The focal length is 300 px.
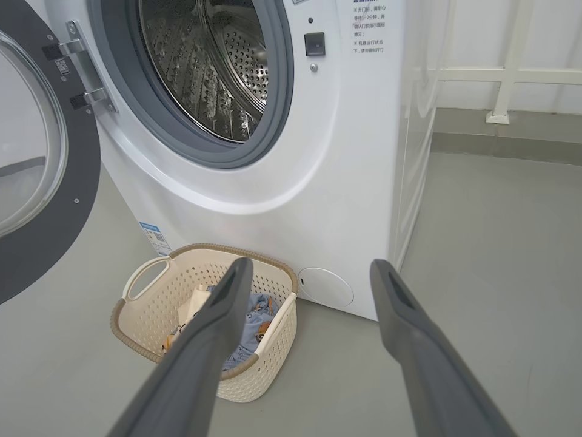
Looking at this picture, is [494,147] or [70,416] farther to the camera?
[494,147]

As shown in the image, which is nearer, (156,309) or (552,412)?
(552,412)

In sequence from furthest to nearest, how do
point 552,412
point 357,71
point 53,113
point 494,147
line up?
point 494,147, point 53,113, point 552,412, point 357,71

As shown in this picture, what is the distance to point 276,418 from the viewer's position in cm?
44.3

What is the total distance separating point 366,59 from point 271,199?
244 millimetres

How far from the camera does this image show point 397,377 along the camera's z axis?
460mm

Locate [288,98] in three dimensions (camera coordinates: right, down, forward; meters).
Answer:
(-0.003, -0.144, 0.358)

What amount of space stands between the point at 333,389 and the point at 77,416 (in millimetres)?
417

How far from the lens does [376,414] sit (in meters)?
0.42

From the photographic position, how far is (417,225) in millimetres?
724

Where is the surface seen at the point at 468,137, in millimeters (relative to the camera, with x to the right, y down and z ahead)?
(562, -257, 929)

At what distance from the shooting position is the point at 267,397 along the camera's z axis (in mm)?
467

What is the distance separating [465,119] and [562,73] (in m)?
0.28

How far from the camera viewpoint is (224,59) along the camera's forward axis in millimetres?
637

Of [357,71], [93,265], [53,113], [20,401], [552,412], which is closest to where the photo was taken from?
[357,71]

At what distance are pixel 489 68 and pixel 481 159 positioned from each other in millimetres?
282

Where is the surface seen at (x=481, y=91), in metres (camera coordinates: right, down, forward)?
(0.635, -0.425, 0.971)

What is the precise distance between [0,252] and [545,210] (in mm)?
1060

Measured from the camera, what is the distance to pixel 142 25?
45.8cm

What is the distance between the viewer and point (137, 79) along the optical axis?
479mm

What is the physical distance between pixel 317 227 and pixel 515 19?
2.931ft

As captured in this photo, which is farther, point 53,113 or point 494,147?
point 494,147

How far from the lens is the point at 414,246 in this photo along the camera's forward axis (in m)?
0.67
